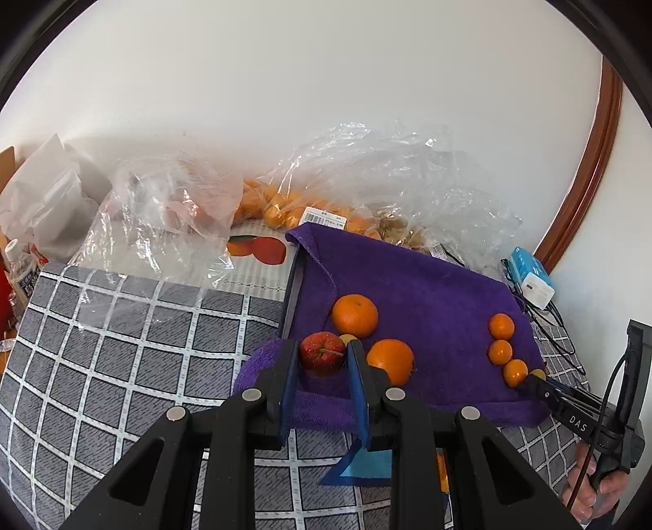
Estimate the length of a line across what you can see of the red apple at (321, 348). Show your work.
True span ~ 2.0 cm
Opposite edges: (316, 332), (329, 373)
Span in pixels = sqrt((329 - 316)**2 + (373 - 332)**2) = 43 px
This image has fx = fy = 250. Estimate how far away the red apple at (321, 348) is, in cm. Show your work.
Distance from the camera = focal length * true span / span in pixels = 250 * 2.0 / 43 = 11.6 cm
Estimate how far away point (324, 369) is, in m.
0.108
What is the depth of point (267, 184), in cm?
31.7
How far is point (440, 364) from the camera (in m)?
0.225
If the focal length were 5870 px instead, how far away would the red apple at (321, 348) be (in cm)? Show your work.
Distance from the camera = focal length * true span / span in pixels = 5870 * 2.0 / 43 = 273.0 cm
